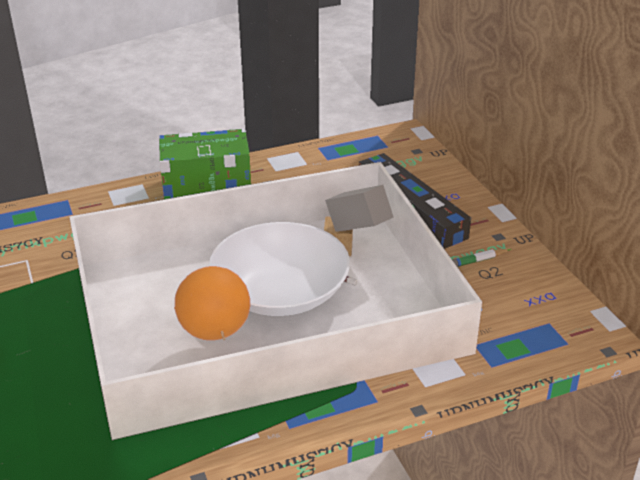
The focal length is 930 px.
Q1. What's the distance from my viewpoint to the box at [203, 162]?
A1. 124.2 centimetres

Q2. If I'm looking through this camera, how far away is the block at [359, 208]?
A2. 110.3 centimetres

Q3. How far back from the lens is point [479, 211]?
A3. 126.2 centimetres

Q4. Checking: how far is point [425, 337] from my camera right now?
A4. 99.3 centimetres

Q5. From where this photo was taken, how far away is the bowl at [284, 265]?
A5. 115.1 centimetres

